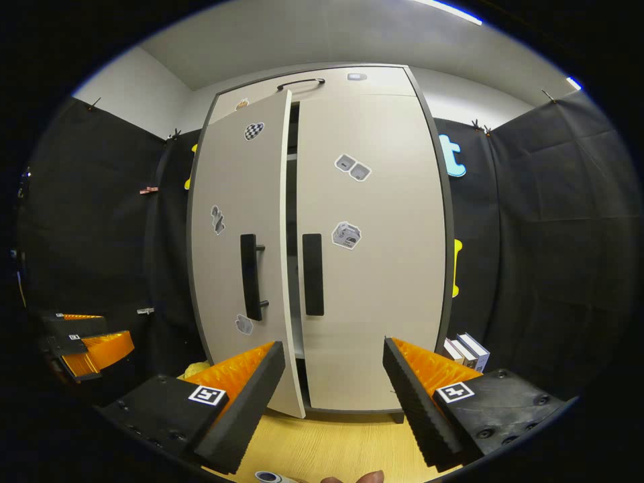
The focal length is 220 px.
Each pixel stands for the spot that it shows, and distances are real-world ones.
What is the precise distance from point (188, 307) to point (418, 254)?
1.06m

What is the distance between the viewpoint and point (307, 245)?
32.5 centimetres

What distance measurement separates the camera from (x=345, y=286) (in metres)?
0.35

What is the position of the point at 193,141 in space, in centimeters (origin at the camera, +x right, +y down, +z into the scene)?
(-74.0, -65.0, 95.1)

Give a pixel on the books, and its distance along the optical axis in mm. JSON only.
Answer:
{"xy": [471, 346], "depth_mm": 437}

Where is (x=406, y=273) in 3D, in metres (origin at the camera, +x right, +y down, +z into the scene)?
(0.139, 0.059, 0.331)

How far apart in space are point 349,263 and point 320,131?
280mm

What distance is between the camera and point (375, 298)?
33.9cm

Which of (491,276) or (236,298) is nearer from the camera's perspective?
(236,298)

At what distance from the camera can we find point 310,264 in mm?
325

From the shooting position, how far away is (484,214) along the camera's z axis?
33.58 inches

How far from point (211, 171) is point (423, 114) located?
436 mm

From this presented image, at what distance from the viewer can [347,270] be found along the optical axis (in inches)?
13.63

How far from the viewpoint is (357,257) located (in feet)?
1.13

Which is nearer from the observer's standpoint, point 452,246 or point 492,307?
point 452,246

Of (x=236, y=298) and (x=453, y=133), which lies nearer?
(x=236, y=298)

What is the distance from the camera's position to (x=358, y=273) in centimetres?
34.3

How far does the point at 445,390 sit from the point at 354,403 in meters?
0.44
